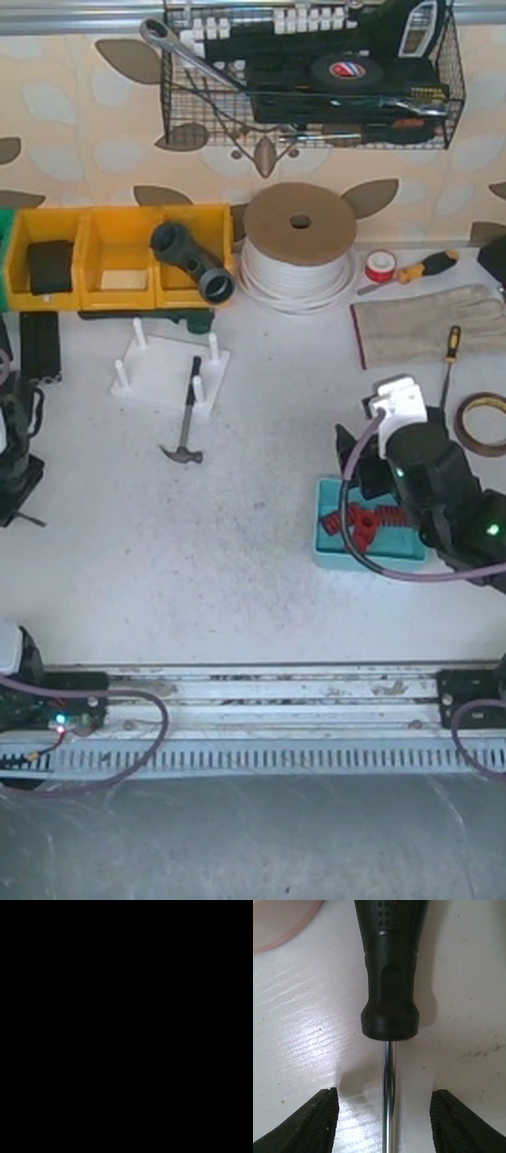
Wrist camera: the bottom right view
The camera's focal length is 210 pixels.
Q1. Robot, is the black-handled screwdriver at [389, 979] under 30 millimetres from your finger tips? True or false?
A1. False

